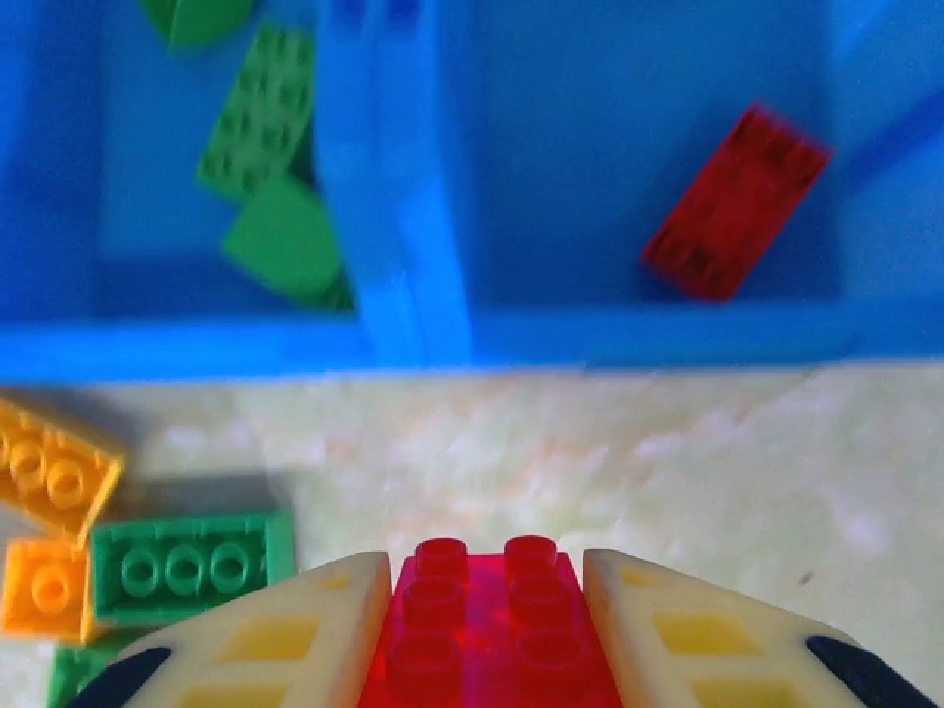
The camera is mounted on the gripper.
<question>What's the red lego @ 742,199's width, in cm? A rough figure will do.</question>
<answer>approx. 3cm</answer>
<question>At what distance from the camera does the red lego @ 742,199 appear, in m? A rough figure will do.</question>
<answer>approx. 0.19m</answer>
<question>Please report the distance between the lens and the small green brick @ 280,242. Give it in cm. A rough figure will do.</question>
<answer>approx. 18cm</answer>
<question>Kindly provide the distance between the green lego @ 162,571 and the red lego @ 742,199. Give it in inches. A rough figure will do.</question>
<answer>approx. 9in</answer>
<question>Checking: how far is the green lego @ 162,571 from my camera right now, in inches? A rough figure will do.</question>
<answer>approx. 8in</answer>
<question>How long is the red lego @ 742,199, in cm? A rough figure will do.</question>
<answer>approx. 6cm</answer>
